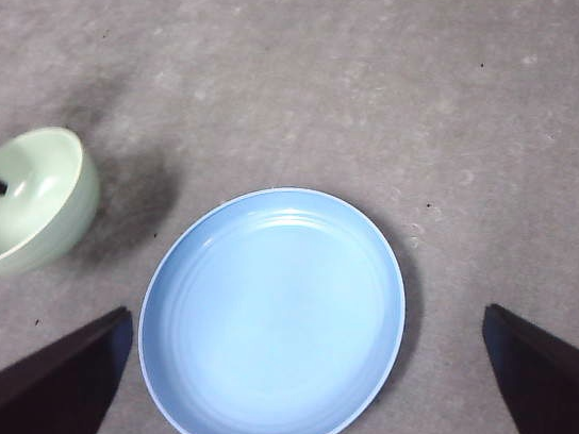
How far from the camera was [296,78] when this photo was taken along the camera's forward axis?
500mm

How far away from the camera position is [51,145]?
420 millimetres

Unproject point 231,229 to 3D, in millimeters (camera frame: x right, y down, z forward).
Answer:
(-49, 10, 410)

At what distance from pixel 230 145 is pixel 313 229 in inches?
5.31

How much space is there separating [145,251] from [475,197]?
11.31 inches

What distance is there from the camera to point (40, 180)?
1.447ft

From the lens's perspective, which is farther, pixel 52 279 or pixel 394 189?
pixel 52 279

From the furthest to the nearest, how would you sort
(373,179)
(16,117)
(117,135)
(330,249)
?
(16,117), (117,135), (373,179), (330,249)

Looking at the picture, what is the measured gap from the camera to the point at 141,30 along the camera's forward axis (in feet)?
1.995

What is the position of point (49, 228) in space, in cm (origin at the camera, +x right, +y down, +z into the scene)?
(-16.9, 0.8, 34.7)

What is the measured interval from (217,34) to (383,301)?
38.3cm

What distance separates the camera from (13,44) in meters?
0.663

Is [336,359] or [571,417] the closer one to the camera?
[571,417]

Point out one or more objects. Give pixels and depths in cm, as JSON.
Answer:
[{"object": "plate", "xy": [273, 320], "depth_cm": 37.3}, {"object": "bowl", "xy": [29, 202], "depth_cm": 43.9}]

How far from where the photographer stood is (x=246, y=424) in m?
0.335

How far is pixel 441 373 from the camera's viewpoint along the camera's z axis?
12.82 inches

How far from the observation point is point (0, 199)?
433mm

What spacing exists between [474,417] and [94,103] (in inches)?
19.52
